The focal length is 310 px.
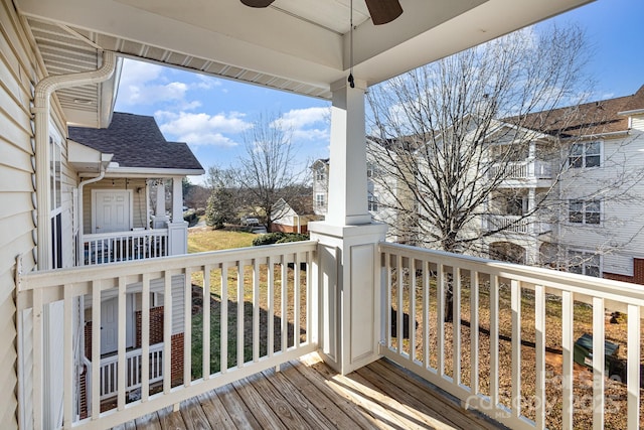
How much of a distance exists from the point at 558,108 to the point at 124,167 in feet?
28.7

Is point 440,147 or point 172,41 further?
point 440,147

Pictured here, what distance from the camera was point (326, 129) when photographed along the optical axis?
9258mm

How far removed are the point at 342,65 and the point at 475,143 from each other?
4424 mm

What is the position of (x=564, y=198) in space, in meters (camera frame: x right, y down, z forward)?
(4.26, -0.28, 5.52)

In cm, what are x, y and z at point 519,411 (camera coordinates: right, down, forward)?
(116, 115, 183)

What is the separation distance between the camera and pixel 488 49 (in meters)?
5.86

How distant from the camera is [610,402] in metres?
3.60

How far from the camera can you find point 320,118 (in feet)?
30.2

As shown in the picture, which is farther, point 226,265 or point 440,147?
point 440,147

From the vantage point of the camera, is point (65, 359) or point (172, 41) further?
point (172, 41)

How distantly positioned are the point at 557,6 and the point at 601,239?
5.07m

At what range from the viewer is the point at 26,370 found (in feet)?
5.82

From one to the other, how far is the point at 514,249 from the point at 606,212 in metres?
1.47

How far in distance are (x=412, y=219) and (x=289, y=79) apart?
15.5 feet

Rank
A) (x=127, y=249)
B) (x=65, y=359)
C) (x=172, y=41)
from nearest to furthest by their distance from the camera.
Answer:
(x=65, y=359), (x=172, y=41), (x=127, y=249)

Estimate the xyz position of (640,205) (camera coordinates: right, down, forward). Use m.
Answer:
(4.75, -0.14, 4.67)

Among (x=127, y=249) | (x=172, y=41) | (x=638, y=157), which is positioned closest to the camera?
(x=172, y=41)

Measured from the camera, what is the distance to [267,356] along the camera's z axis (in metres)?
2.49

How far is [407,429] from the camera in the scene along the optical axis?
75.3 inches

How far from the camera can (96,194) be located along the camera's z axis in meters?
8.11

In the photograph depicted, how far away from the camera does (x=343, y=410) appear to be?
2.10 m

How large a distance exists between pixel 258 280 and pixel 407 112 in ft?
17.6
